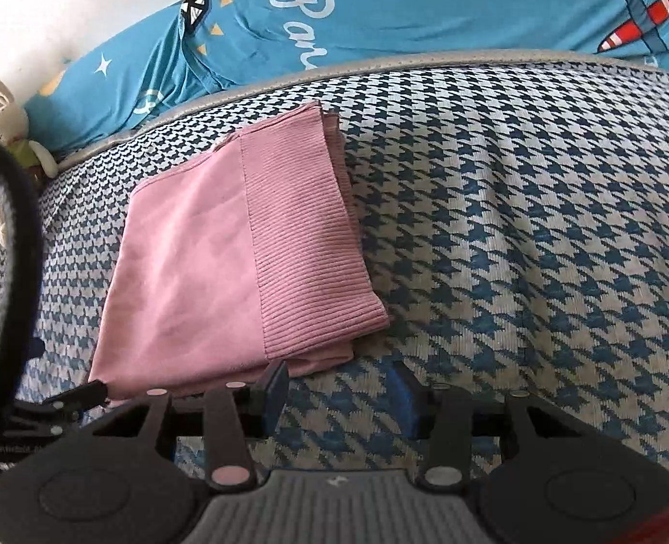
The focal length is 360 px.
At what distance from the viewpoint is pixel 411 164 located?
0.285 metres

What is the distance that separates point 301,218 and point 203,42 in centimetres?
39.6

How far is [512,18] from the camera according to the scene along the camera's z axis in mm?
338

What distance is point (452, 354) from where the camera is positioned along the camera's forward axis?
0.614 ft

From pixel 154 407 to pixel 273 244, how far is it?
0.164 meters

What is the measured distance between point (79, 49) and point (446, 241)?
78.3cm

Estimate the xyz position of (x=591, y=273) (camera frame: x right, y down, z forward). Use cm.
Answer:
(16.3, 0.0, 18.9)

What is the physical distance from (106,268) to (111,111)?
1.231 ft

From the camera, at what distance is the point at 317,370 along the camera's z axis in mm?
199

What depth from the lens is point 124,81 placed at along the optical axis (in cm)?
47.3

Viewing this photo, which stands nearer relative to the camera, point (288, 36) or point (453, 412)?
point (453, 412)

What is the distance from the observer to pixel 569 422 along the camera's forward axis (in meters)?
0.065

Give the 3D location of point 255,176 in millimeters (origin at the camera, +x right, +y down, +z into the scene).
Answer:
(-60, -73, 265)

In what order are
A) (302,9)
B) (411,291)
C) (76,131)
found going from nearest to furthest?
(411,291), (302,9), (76,131)

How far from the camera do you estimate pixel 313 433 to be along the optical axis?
0.584 ft

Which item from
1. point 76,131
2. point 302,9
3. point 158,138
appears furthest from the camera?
point 76,131

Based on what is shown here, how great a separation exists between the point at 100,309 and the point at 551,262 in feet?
1.218

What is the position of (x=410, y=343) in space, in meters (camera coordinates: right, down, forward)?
(0.042, 0.040, 0.197)

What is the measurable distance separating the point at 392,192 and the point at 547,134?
15.9cm

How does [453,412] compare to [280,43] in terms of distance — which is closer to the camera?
[453,412]

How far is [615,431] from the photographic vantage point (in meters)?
0.131

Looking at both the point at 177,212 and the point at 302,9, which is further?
the point at 302,9

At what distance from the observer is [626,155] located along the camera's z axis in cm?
23.1
